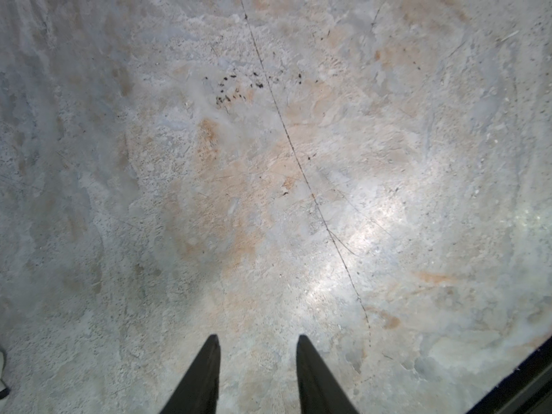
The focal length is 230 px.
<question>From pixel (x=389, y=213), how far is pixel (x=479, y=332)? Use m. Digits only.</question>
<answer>0.112</answer>
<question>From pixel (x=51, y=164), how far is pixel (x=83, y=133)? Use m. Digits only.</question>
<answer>0.031</answer>
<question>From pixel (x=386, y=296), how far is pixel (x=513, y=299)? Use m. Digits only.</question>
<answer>0.092</answer>
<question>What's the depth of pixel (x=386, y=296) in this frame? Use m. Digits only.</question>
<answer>0.177</answer>
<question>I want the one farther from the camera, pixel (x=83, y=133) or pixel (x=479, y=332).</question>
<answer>pixel (x=479, y=332)</answer>
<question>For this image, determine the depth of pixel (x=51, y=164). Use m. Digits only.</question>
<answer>0.152</answer>
